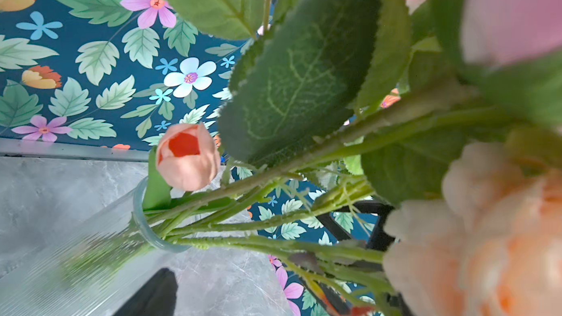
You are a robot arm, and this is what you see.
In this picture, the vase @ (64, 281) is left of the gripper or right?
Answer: Left, as far as I can tell.
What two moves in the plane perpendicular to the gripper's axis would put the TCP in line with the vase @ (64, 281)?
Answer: Move the gripper 0.192 meters to the left and 0.124 meters down.
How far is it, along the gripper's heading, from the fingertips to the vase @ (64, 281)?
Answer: 0.086 meters.
